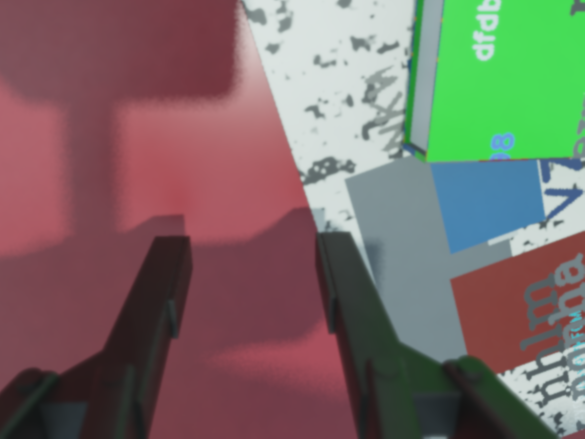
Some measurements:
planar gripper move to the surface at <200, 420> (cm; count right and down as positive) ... -2.1, 8.2
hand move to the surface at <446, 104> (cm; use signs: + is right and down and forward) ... 5.3, -4.0, 1.0
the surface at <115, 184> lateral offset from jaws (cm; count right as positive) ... -4.3
